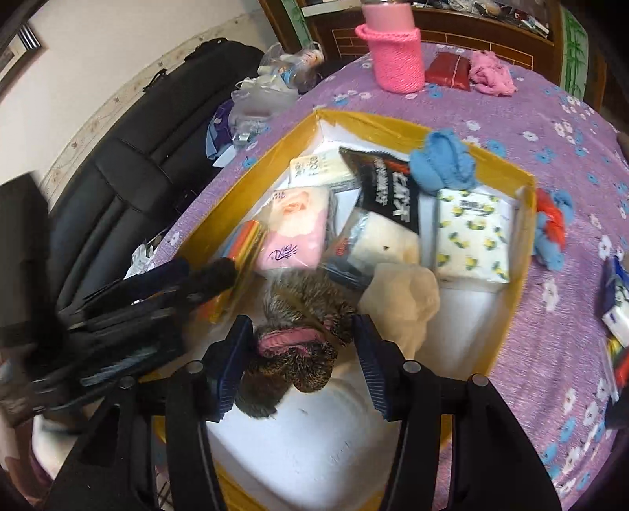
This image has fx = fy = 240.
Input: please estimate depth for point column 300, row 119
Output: 29.3 cm
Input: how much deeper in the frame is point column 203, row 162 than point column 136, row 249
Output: 13.9 cm
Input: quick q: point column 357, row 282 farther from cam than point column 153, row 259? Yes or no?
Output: no
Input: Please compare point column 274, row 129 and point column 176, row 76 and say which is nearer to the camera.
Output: point column 274, row 129
